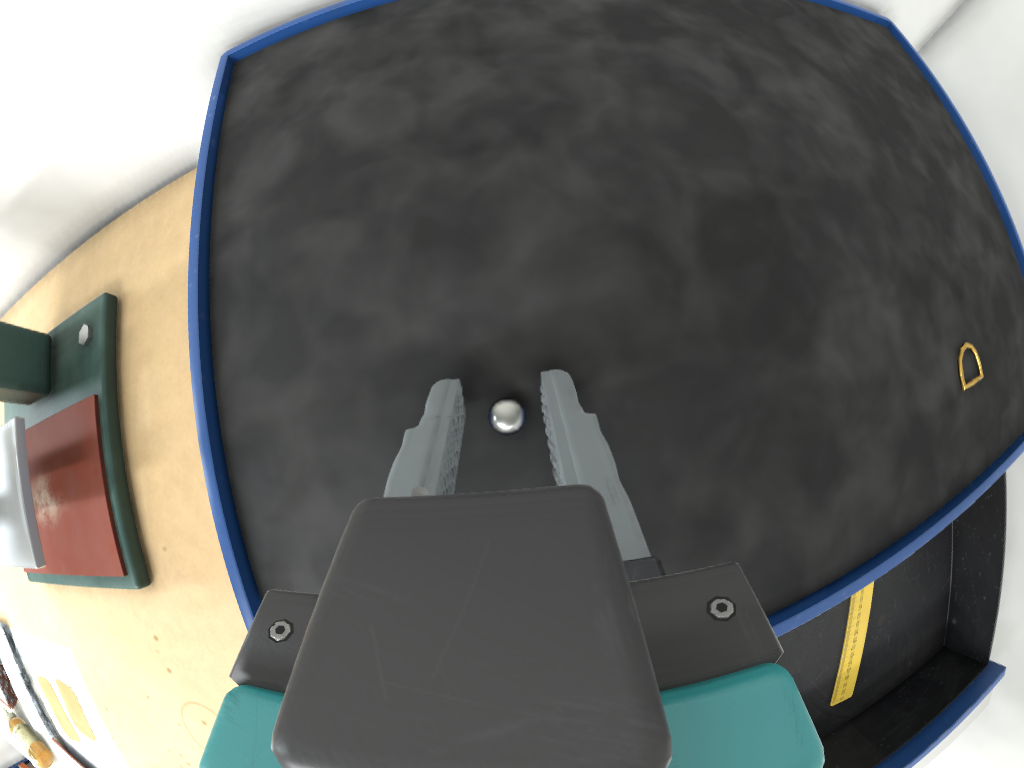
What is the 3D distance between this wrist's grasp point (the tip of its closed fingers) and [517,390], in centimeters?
1.4

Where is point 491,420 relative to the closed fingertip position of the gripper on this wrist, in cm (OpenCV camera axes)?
(-0.4, 1.1, 0.5)

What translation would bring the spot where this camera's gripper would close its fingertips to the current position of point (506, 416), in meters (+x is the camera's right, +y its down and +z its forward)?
(0.002, 0.009, 0.003)

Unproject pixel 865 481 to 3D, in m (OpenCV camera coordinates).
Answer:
(0.193, 0.053, 0.172)

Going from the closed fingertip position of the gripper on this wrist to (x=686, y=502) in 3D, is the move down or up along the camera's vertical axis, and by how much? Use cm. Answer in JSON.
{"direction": "down", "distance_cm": 4.9}

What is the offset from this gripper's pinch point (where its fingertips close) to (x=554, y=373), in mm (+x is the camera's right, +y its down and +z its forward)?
(20, -8, -9)

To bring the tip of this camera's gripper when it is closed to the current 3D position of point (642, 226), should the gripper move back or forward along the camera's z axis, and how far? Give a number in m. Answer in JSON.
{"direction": "forward", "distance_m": 0.021}

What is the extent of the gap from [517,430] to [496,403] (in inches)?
0.55

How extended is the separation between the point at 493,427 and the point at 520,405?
1.4 cm

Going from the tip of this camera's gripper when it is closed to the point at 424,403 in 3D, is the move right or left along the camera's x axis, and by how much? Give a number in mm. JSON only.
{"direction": "left", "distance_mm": 34}

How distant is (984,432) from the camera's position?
17.1 cm

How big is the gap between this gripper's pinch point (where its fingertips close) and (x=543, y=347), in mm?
30

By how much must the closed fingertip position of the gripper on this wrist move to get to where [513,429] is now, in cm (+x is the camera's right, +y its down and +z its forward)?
(0.4, 1.4, 0.4)

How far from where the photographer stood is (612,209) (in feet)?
0.625

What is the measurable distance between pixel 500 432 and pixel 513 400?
0.047ft

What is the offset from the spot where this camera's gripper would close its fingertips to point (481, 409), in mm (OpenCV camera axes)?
(-9, 7, 12)

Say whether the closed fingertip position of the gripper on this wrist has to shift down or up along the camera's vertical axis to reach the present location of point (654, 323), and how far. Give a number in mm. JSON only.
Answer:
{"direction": "up", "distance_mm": 31}

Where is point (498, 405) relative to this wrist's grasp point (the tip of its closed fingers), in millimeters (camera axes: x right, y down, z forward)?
(-2, 5, 5)

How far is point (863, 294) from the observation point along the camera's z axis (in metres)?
0.184

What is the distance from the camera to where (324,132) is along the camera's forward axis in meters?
0.200
